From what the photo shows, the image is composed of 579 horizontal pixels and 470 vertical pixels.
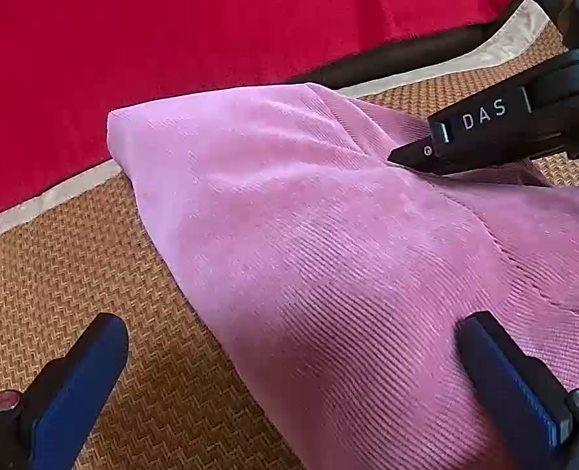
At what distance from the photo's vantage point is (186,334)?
215 millimetres

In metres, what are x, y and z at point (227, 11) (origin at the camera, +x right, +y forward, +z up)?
(-0.072, 0.396, 0.253)

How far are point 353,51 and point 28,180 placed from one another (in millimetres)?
405

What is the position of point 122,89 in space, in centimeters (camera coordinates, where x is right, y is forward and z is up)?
(-18.1, 37.9, 15.4)

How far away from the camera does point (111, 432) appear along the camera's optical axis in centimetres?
17.6

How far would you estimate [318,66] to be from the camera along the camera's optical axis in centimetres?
43.2

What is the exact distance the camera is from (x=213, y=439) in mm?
172

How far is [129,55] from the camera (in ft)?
1.231

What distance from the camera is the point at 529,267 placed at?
0.122m

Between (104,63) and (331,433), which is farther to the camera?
(104,63)

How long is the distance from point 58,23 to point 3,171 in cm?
17.7

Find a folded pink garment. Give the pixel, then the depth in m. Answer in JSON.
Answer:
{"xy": [354, 274], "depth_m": 0.125}

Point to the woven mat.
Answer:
(115,406)

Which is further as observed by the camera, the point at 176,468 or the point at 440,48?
the point at 440,48

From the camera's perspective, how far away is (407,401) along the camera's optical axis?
10.1 centimetres

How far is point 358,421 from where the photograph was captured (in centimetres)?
10.5

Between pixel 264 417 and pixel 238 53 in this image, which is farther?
pixel 238 53

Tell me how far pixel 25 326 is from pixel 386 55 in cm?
47.7

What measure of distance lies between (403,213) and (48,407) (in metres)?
0.126
